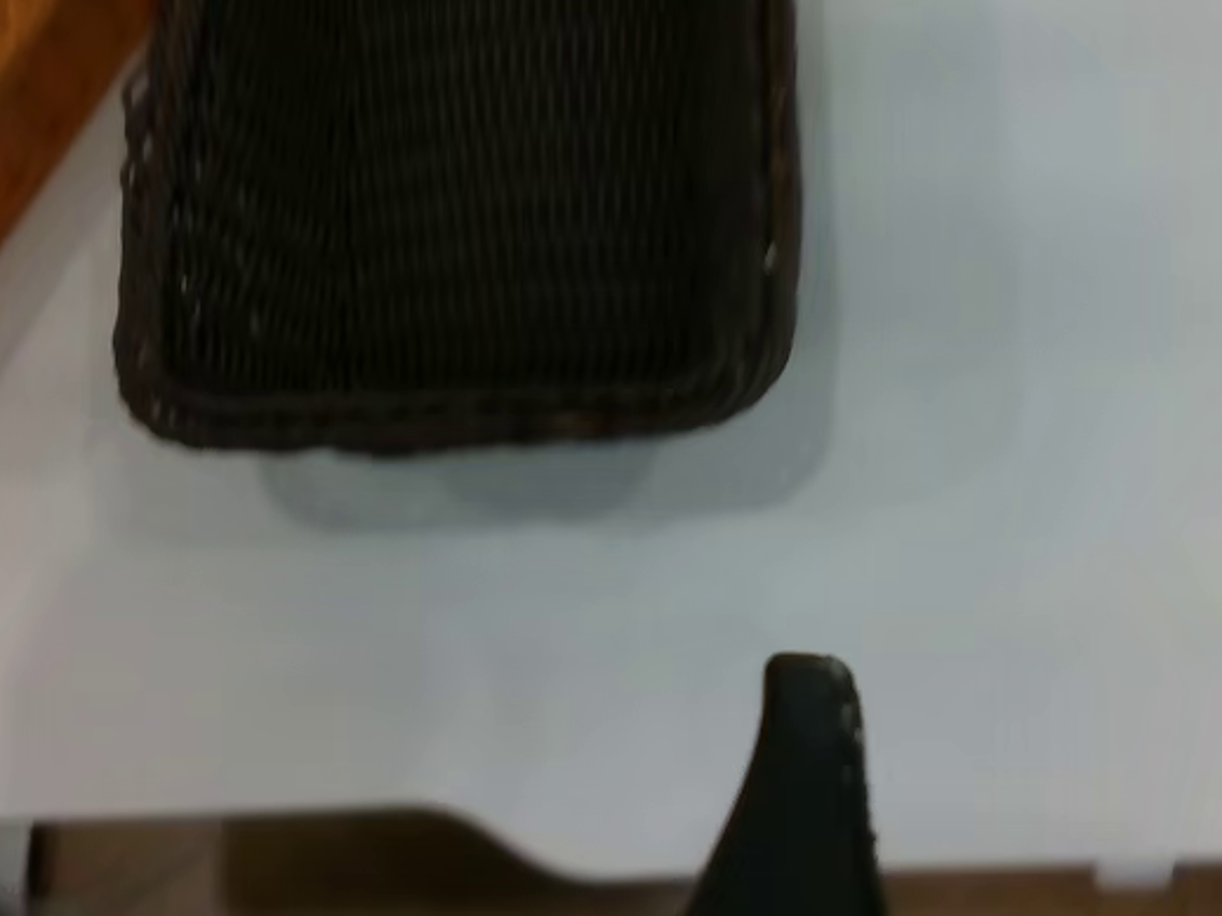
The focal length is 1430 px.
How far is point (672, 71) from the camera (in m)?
0.53
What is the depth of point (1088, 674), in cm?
43.3
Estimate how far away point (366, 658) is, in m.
0.47
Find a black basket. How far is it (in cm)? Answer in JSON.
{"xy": [462, 173], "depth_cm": 52.6}
